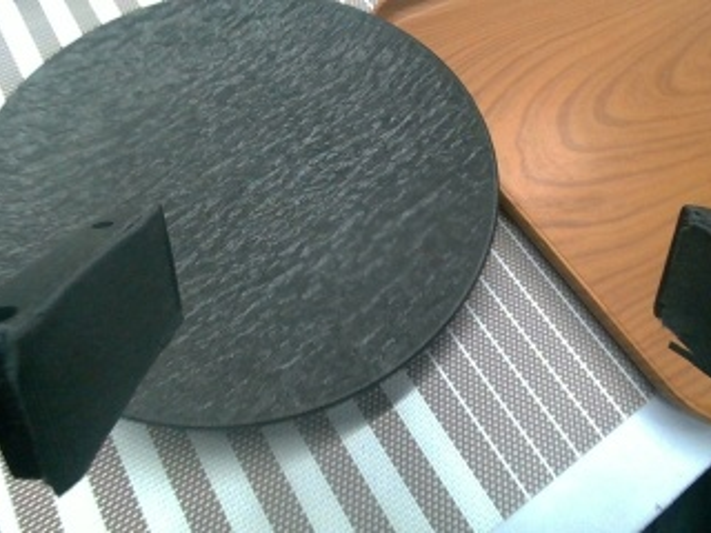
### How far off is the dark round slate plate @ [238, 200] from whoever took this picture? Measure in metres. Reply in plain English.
Seen from the camera, the dark round slate plate @ [238, 200] lies at a depth of 0.20 metres.

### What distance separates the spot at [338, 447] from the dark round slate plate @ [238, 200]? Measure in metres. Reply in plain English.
Measured in 3D, the distance from the spot at [338, 447] to the dark round slate plate @ [238, 200] is 0.11 metres.

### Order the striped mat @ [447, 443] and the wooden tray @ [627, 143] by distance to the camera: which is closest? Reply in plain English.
Comparing how far the striped mat @ [447, 443] and the wooden tray @ [627, 143] are from the camera, the nearer is the striped mat.

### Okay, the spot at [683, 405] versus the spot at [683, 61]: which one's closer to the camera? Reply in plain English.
The spot at [683, 405] and the spot at [683, 61] differ in depth, and the closer of them is the spot at [683, 405].

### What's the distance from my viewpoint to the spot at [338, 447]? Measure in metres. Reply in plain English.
In this image, the depth of the spot at [338, 447] is roughly 0.17 metres.

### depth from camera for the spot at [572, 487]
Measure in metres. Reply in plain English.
Along the camera's viewing axis, the spot at [572, 487] is 0.17 metres out.

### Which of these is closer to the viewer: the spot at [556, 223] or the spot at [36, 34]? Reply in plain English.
Comparing the spot at [556, 223] and the spot at [36, 34], the smaller distance from the camera belongs to the spot at [556, 223].

